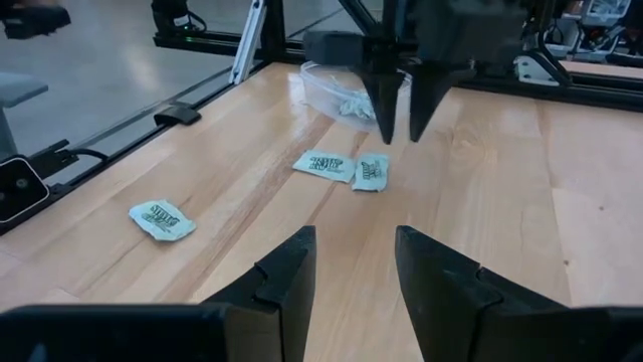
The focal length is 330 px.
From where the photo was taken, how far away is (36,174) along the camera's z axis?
0.910ft

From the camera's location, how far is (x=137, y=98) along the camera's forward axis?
2.38m

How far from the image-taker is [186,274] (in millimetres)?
232

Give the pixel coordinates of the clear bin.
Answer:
(324, 89)

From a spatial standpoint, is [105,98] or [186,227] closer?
[186,227]

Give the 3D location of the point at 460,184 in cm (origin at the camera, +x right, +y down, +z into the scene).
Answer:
(13.0, 0.1, 30.6)

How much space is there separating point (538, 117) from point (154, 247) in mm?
452

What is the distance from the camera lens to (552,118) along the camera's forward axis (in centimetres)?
40.4

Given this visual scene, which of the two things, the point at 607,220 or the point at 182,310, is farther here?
the point at 607,220

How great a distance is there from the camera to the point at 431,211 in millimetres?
279

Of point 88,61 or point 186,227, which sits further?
point 88,61

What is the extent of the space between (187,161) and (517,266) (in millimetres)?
316

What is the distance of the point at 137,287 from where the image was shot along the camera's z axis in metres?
0.22

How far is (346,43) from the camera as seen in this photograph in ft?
0.77

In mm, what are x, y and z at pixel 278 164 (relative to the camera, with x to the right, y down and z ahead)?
(-46, -19, 337)

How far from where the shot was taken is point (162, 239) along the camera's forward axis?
0.830 ft

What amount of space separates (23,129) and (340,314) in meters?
2.69

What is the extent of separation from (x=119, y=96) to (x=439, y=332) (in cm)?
285.6
